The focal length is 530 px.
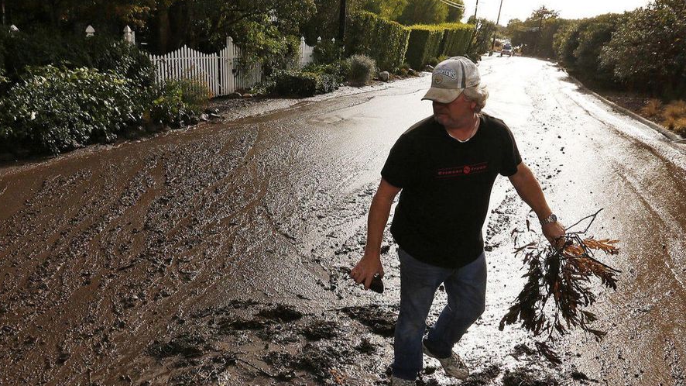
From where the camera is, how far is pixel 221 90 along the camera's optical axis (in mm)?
15666

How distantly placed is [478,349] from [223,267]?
2.30 metres

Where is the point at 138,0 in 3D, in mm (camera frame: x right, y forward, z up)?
(-4089, 10809, 3815)

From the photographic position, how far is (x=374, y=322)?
12.7ft

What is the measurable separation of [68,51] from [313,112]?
19.5 ft

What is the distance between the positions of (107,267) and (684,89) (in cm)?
2381

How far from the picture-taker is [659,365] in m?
3.62

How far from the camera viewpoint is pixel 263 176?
7565 millimetres

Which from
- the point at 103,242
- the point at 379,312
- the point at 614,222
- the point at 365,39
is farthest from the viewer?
the point at 365,39

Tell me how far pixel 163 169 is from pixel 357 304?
14.7 ft

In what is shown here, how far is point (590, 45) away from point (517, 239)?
2871cm

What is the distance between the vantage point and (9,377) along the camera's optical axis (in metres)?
3.01

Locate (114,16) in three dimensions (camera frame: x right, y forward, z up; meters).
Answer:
(-4.82, 11.33, 3.68)

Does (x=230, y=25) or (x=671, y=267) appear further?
(x=230, y=25)

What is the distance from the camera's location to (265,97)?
16.1 m

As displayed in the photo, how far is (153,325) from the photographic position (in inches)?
144

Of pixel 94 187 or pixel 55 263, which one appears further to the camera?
pixel 94 187

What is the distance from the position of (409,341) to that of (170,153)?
658 cm

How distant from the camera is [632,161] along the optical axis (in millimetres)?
10057

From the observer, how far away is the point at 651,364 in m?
3.62

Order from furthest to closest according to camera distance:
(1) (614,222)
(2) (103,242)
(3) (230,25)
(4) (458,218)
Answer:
(3) (230,25), (1) (614,222), (2) (103,242), (4) (458,218)

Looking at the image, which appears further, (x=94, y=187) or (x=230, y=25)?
(x=230, y=25)

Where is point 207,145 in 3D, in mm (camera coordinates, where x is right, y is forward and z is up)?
(-2351, 9156, 806)
